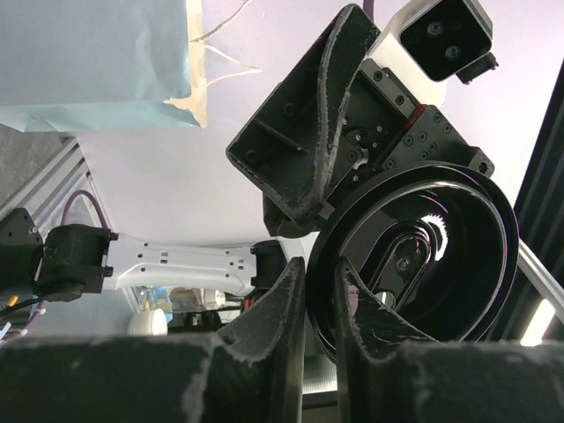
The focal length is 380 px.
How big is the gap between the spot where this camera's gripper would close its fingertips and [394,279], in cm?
3.8

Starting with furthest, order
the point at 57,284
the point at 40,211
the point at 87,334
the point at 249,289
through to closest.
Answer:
the point at 87,334 > the point at 40,211 > the point at 249,289 > the point at 57,284

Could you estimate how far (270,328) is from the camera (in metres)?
0.080

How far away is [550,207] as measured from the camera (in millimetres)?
2353

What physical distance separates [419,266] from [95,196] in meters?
0.780

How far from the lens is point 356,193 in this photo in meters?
0.140

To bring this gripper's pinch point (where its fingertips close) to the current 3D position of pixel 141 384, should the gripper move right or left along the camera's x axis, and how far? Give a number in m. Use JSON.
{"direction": "left", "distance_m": 0.026}

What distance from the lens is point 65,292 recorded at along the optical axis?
0.476m

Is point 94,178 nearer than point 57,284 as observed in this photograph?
No

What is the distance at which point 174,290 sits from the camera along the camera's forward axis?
107.9cm

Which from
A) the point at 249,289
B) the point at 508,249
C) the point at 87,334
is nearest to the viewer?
the point at 508,249

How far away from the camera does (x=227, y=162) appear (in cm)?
78.9

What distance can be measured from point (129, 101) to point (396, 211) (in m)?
0.440

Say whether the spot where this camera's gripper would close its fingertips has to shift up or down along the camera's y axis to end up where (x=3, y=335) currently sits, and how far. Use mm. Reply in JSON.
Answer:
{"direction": "down", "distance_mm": 142}

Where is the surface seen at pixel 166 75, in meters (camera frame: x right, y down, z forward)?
(-0.142, -0.170, 0.494)

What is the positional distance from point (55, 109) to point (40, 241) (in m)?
0.214

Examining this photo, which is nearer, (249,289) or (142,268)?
(142,268)

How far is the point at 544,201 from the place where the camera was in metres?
2.410

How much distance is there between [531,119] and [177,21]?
68.4 centimetres

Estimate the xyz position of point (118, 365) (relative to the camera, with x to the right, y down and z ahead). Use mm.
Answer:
(-14, 13, 34)

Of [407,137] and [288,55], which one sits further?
[288,55]

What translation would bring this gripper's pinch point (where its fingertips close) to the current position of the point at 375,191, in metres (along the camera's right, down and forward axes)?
(0.021, -0.027, -0.008)

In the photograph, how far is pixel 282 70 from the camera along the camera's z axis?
67.8 centimetres

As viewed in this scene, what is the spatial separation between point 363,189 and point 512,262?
7.8cm

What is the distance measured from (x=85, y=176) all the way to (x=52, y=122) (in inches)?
8.80

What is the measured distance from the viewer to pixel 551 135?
7.475 feet

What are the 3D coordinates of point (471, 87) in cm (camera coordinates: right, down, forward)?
(36.2, -23.6, 68.9)
